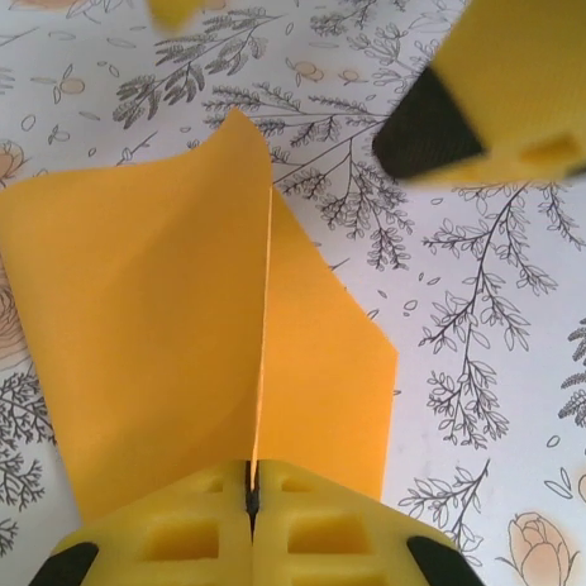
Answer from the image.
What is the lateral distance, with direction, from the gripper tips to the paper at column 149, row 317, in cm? That's 2.8 centimeters left.
